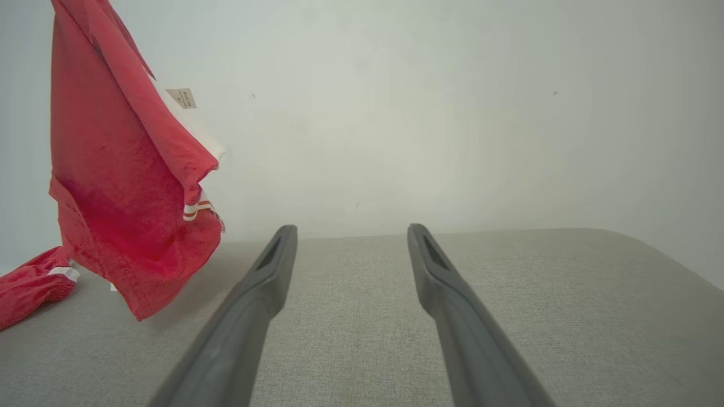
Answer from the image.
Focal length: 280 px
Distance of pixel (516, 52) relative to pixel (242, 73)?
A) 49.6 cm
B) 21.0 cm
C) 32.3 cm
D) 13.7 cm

A

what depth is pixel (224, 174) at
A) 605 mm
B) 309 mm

A

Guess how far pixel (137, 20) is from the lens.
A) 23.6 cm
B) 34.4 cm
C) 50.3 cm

C

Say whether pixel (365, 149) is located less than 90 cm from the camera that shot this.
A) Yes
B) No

A

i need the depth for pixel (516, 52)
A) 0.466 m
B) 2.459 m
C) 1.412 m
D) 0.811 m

A

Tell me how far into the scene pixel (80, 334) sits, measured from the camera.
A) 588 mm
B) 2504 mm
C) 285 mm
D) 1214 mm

C

